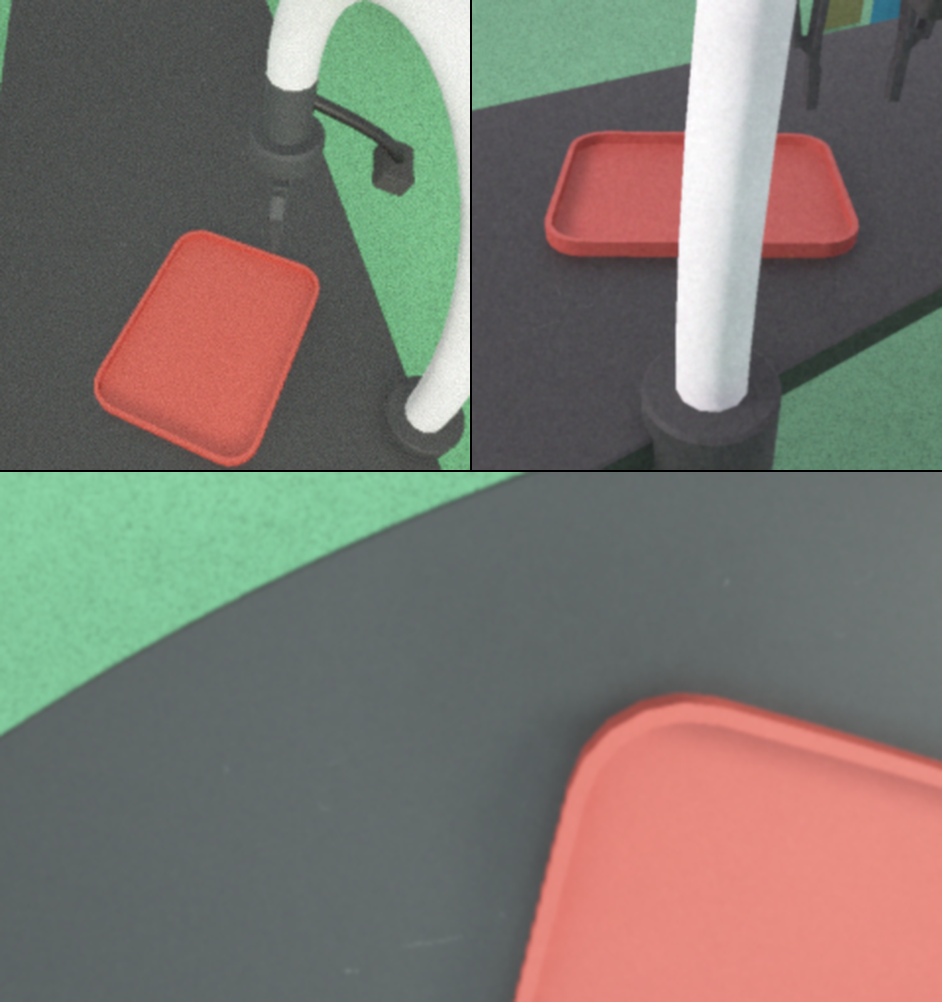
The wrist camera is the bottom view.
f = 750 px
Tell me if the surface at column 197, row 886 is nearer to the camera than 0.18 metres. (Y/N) N
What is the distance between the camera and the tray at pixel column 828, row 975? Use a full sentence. The tray at pixel column 828, row 975 is at a depth of 0.230 metres.
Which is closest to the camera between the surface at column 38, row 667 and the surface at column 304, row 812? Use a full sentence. In the depth comparison of the surface at column 38, row 667 and the surface at column 304, row 812, the closer one is the surface at column 304, row 812.
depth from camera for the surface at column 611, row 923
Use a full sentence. From where the picture was taken, the surface at column 611, row 923 is about 0.238 metres away.
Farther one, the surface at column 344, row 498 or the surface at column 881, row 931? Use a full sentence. Out of the surface at column 344, row 498 and the surface at column 881, row 931, the one further from the camera is the surface at column 344, row 498.
